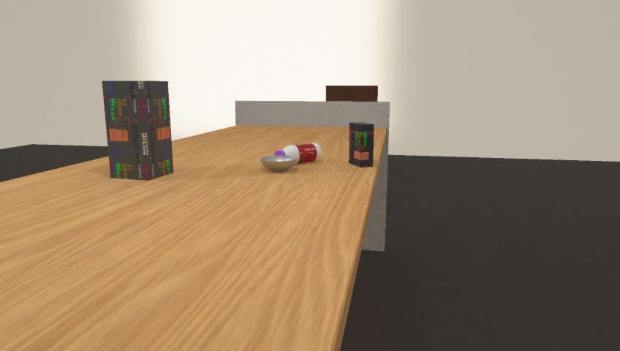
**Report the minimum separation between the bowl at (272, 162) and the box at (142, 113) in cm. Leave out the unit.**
19.3

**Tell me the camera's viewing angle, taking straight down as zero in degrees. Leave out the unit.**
79

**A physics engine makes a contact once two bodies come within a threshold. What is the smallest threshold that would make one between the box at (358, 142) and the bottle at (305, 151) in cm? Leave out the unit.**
6.9

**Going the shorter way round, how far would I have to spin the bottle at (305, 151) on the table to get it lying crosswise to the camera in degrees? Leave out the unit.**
39

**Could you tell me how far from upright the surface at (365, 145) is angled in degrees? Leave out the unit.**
0

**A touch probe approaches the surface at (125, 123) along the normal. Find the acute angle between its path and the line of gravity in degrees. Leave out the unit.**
90

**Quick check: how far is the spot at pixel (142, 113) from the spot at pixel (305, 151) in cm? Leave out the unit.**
39.0

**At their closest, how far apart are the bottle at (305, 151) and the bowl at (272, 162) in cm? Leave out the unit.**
0.6

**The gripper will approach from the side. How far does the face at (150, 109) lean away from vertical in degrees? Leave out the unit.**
0

